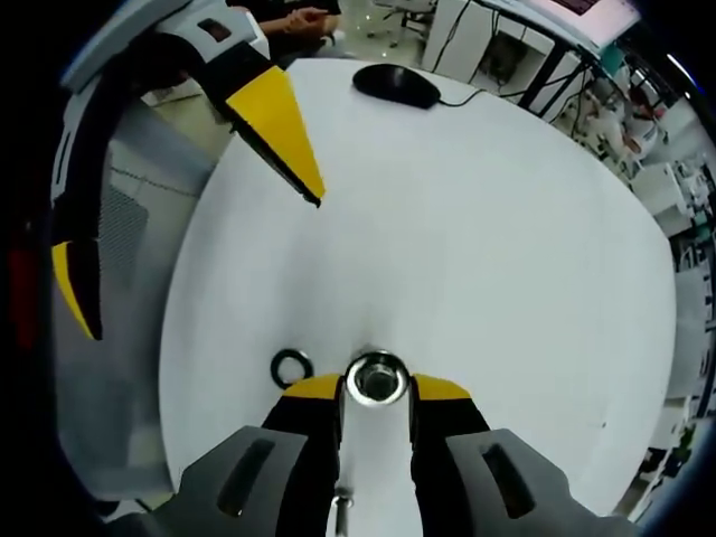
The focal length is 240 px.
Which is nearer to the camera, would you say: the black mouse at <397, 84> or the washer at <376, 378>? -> washer
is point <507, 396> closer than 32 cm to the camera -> Yes.
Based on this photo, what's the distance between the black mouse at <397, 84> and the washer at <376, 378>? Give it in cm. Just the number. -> 30.1
